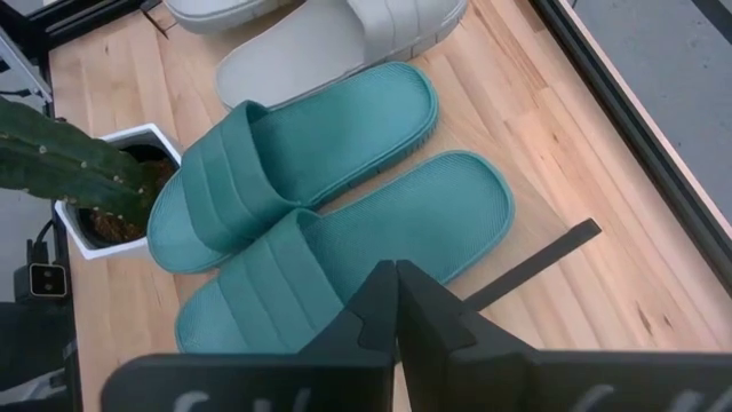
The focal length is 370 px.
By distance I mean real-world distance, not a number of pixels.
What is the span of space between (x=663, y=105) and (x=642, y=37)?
0.293 meters

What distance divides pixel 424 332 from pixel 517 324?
0.370 m

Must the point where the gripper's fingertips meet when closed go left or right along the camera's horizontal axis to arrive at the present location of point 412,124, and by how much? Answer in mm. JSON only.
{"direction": "right", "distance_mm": 28}

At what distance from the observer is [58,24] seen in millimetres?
640

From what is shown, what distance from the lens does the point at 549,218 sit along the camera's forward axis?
16.36 inches

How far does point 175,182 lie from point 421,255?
0.700 ft

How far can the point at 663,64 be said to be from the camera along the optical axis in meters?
1.327

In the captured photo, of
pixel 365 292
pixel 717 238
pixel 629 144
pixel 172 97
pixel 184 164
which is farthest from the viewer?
pixel 172 97

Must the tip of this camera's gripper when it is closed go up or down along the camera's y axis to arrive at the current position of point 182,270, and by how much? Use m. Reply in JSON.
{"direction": "down", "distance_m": 0.031}

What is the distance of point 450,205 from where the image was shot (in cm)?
25.8

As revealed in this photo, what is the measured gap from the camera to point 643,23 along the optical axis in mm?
1384

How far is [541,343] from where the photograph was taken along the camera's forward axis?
0.383m

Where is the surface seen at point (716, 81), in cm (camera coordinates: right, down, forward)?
(123.9, -44.0, 127.7)

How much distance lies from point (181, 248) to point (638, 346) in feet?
1.451

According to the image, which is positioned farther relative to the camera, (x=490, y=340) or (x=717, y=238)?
(x=717, y=238)

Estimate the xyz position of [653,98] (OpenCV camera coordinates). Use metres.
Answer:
(1.038, -0.388, 1.299)

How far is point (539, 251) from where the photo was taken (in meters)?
0.410

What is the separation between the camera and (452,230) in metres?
0.252

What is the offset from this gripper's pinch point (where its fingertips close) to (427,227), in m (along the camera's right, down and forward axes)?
(0.034, -0.005, 0.148)

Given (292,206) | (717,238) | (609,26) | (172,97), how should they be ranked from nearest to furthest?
(292,206), (717,238), (172,97), (609,26)

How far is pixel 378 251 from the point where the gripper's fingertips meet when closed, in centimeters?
15.4

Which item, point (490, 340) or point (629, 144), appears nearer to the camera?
point (490, 340)

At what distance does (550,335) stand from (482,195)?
22.5 centimetres

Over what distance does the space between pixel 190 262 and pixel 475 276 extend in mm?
287

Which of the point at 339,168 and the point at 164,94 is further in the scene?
the point at 164,94

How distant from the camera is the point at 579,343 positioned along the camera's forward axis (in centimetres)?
37.7

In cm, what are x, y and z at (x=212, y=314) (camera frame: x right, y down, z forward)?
(-11.0, 7.7, 26.7)
